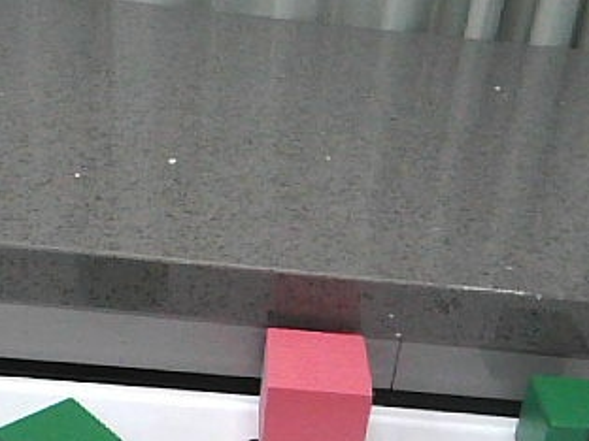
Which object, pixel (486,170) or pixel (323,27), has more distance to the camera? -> Pixel (323,27).
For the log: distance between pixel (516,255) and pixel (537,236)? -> 3.9 cm.
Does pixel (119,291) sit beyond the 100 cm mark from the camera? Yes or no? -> No.
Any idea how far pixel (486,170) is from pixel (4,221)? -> 37.5 cm.
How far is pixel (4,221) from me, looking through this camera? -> 57.4 cm.
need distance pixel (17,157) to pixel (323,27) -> 53.3 cm.
